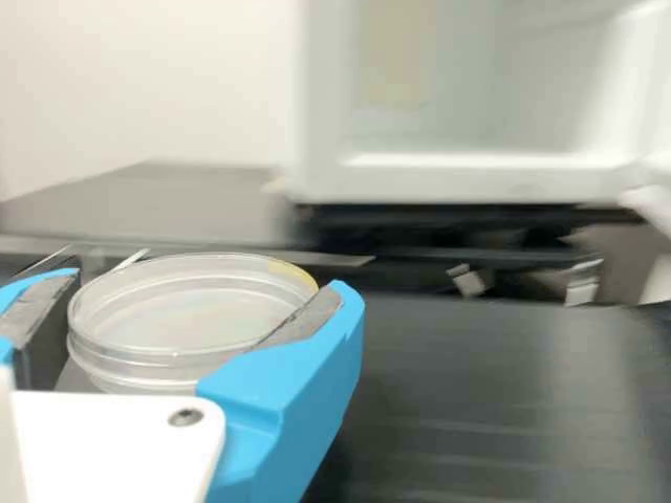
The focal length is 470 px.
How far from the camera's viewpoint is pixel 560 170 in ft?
1.300

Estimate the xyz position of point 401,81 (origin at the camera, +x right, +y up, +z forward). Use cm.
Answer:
(8.3, 21.5, 60.1)

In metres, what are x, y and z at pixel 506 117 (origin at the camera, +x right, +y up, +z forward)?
(0.225, 0.174, 0.622)

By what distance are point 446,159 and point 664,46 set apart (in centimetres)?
20.6

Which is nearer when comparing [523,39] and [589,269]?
[589,269]

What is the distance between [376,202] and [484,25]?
352mm

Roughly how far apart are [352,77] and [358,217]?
110 mm

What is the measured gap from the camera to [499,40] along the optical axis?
60.4 centimetres

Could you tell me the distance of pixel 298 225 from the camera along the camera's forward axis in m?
0.454

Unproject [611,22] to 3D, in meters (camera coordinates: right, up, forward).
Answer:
(0.261, 0.216, 0.447)

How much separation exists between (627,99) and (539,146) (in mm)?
134

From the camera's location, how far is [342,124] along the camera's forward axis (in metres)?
0.363

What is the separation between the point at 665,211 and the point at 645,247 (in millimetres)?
43

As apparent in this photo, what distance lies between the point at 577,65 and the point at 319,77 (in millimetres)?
310

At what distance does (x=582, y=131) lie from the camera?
49.3 cm

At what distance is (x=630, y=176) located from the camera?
0.411 metres

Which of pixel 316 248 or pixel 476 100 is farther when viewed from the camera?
pixel 476 100

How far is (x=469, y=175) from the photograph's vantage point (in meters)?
0.387

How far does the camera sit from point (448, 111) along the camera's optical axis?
62.7 centimetres

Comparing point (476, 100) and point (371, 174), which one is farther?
point (476, 100)

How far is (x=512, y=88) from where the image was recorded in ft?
1.998
